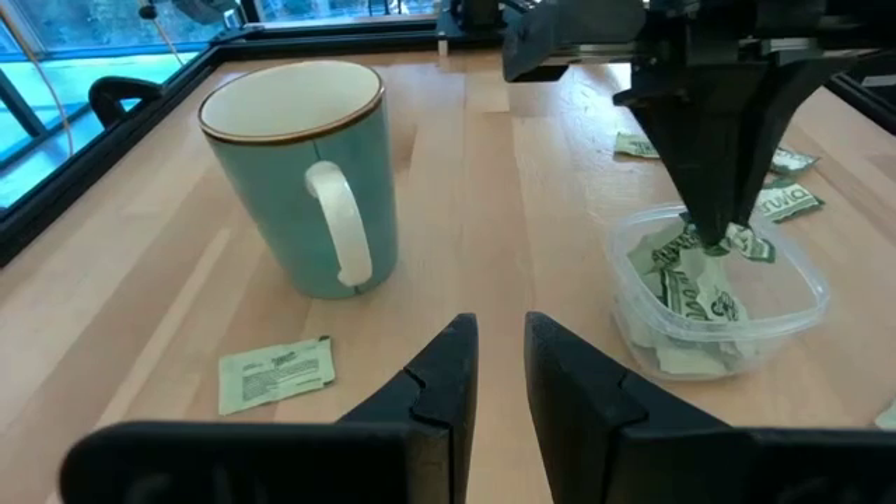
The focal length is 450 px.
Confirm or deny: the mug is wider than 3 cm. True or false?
true

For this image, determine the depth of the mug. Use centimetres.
The camera is separated from the mug by 23.6 cm.

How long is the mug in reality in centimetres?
Judging from the image, the mug is about 13.7 cm long.

